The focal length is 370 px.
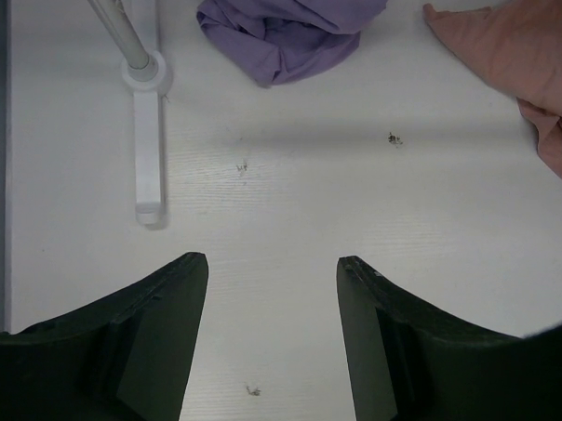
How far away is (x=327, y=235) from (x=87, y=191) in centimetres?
29.9

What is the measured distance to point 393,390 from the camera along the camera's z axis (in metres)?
0.07

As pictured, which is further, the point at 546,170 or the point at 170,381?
the point at 546,170

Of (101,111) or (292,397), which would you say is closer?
(292,397)

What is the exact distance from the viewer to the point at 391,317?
0.08 m

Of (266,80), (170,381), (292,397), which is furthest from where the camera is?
(266,80)

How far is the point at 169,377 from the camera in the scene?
0.336 ft

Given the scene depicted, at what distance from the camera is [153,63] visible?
0.43 meters

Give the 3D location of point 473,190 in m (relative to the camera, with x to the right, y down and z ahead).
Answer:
(0.246, -0.026, 0.462)

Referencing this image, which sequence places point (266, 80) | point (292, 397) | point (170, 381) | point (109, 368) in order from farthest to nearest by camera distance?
point (266, 80)
point (292, 397)
point (170, 381)
point (109, 368)

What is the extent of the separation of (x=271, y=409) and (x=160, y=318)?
39.0cm

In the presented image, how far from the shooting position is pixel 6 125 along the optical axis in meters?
0.45

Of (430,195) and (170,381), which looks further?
(430,195)

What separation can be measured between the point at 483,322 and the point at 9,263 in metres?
0.58

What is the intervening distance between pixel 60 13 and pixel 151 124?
200 millimetres

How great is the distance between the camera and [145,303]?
0.09m

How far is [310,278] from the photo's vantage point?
443mm

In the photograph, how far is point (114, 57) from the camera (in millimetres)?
466

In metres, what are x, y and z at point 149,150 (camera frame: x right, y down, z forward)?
(-0.156, -0.072, 0.433)

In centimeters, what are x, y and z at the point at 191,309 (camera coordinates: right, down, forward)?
(-3.1, 3.4, 12.5)

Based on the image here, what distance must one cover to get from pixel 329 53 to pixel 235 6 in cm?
12.7

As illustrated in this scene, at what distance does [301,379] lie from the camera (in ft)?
1.41

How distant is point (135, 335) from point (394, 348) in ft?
0.18
